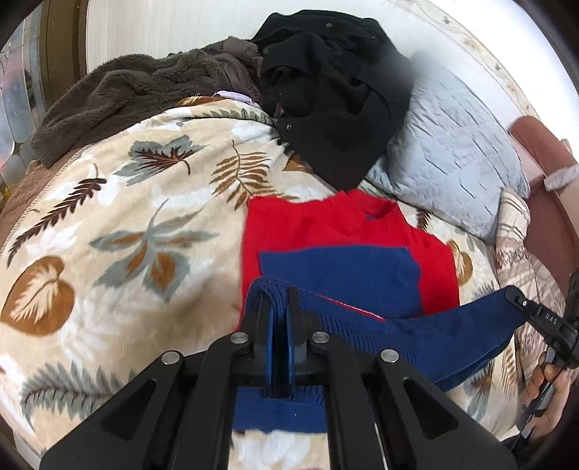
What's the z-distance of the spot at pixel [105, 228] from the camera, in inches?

approximately 9.1 inches

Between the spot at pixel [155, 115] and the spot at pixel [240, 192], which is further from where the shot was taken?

the spot at pixel [155, 115]

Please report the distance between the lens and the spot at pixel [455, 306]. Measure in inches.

approximately 10.6 inches

